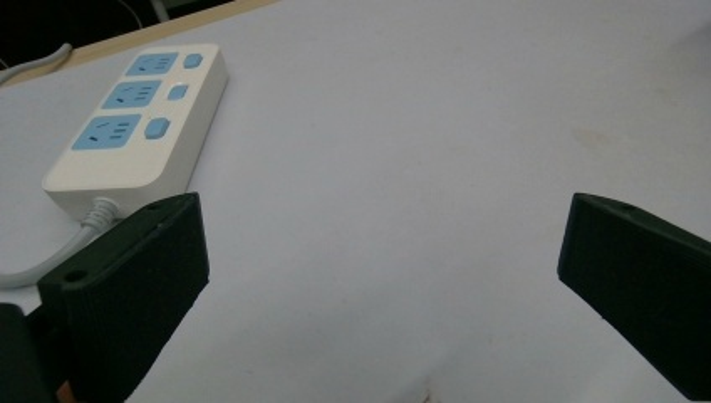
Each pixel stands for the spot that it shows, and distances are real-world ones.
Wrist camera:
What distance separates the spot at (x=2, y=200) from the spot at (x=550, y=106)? The distance is about 38.4 cm.
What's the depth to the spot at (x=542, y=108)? Roughly 27.0 cm from the viewpoint.
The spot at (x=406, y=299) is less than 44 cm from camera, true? yes
